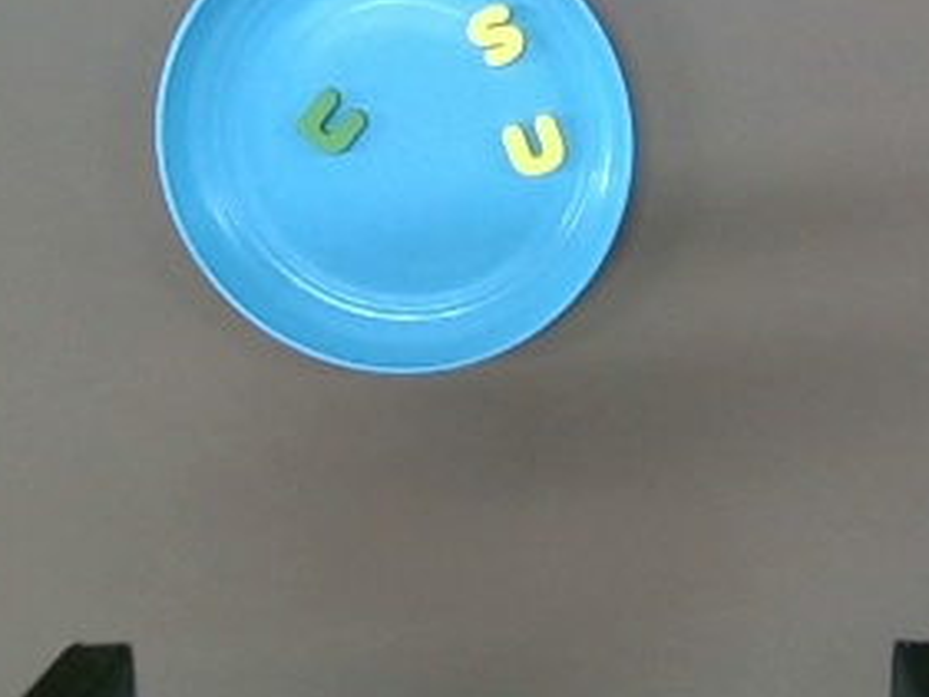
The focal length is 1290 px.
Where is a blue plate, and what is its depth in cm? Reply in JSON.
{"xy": [411, 272], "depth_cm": 55.6}
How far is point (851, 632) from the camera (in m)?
0.60
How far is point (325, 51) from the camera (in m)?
0.54
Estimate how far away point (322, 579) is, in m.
0.60
